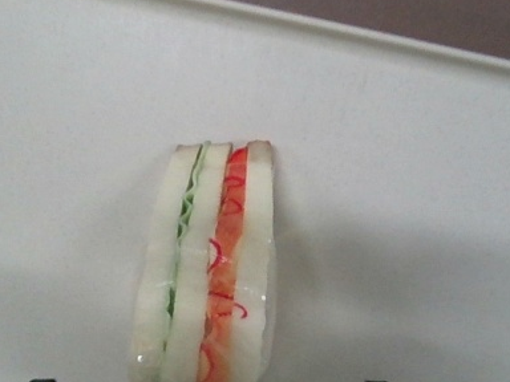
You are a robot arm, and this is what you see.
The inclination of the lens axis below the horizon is 82°.
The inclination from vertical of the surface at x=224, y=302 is 47°.
